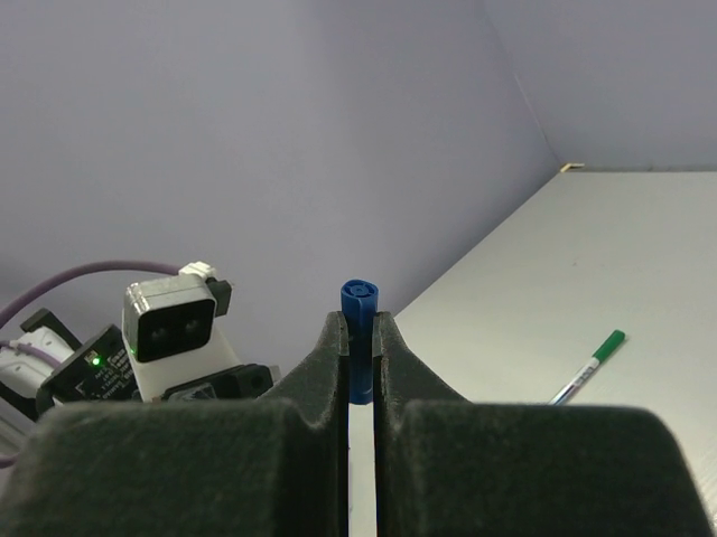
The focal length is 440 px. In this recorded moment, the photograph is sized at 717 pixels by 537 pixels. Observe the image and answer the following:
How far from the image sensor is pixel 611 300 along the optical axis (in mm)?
525

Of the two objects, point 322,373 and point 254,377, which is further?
point 254,377

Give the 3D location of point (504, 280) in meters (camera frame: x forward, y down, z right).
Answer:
(0.688, 0.009, 0.217)

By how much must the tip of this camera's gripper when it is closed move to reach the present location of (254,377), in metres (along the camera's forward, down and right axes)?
(0.101, 0.043, -0.062)

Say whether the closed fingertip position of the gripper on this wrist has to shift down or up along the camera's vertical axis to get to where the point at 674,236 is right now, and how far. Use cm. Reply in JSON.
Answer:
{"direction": "up", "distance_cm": 6.3}

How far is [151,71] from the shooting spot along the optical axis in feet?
2.02

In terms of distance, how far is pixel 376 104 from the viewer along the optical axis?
2.427 feet

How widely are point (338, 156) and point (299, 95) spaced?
0.11m

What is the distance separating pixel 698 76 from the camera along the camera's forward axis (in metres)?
0.56

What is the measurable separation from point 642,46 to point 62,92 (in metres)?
0.79

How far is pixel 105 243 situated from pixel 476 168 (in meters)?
0.64

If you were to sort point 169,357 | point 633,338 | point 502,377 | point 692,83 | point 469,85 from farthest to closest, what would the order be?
point 469,85 → point 692,83 → point 502,377 → point 633,338 → point 169,357

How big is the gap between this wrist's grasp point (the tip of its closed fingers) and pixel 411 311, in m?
0.64

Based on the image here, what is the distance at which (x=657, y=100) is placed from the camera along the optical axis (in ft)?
2.05

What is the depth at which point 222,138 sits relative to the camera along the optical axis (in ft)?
2.20

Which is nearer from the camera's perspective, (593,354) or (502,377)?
(593,354)

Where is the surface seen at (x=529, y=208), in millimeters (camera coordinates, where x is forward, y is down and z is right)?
(818, -123, 305)

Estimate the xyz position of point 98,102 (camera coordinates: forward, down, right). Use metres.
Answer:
(0.603, -0.239, -0.372)

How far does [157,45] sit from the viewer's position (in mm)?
613

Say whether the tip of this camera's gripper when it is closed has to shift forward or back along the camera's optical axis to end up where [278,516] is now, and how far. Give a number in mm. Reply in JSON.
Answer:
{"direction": "back", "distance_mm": 116}

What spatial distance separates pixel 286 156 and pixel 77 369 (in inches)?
19.43

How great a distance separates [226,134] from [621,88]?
1.986 ft

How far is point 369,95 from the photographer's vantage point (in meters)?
0.73

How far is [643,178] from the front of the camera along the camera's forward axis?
673 mm

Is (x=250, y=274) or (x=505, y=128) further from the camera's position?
(x=505, y=128)

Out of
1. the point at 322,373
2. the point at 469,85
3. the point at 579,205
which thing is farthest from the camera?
the point at 469,85
